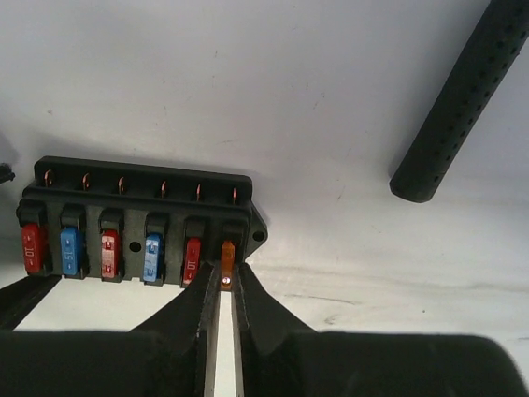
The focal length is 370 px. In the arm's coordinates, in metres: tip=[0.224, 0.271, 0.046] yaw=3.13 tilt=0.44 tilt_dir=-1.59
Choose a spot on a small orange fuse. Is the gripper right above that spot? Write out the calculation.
Small orange fuse: at (228, 246)
Going straight down, the gripper lands at: (219, 253)
Offset right in the image ~ 0.004 m
Offset up in the image ~ 0.007 m
Image right, in the arm's axes = (cos(yaw), sin(yaw)) = (cos(3.13), sin(3.13)) = (-1.000, 0.012)
Image up, in the arm's axes = (-sin(yaw), cos(yaw)) = (-0.012, -1.000)
Move = offset right * image right + offset up * image up = 0.004 * (-1.000, 0.012) + 0.007 * (-0.012, -1.000) = (-0.004, -0.007) m
Target = tip + move = (0.224, 0.271) + (-0.004, -0.007) = (0.220, 0.264) m
Distance to move = sqrt((-0.004)**2 + (-0.007)**2) = 0.008 m
Lined up (within 0.02 m)? 0.008 < 0.02, so yes
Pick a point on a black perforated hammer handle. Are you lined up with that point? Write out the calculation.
Black perforated hammer handle: at (494, 44)
Going straight down, the gripper lands at: (219, 253)
Offset right in the image ~ 0.101 m
Offset up in the image ~ 0.083 m
Image right, in the arm's axes = (cos(yaw), sin(yaw)) = (cos(3.13), sin(3.13)) = (-1.000, 0.012)
Image up, in the arm's axes = (-sin(yaw), cos(yaw)) = (-0.012, -1.000)
Move = offset right * image right + offset up * image up = 0.101 * (-1.000, 0.012) + 0.083 * (-0.012, -1.000) = (-0.102, -0.082) m
Target = tip + move = (0.224, 0.271) + (-0.102, -0.082) = (0.122, 0.189) m
Distance to move = sqrt((-0.102)**2 + (-0.082)**2) = 0.131 m
Lined up (within 0.02 m)? 0.131 >= 0.02, so no
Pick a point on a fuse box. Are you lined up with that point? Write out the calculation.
Fuse box: at (116, 222)
Going straight down, the gripper lands at: (219, 253)
Offset right in the image ~ -0.041 m
Offset up in the image ~ 0.019 m
Image right, in the arm's axes = (cos(yaw), sin(yaw)) = (cos(3.13), sin(3.13)) = (-1.000, 0.012)
Image up, in the arm's axes = (-sin(yaw), cos(yaw)) = (-0.012, -1.000)
Move = offset right * image right + offset up * image up = -0.041 * (-1.000, 0.012) + 0.019 * (-0.012, -1.000) = (0.041, -0.019) m
Target = tip + move = (0.224, 0.271) + (0.041, -0.019) = (0.265, 0.252) m
Distance to move = sqrt(0.041**2 + (-0.019)**2) = 0.045 m
Lined up (within 0.02 m)? 0.045 >= 0.02, so no
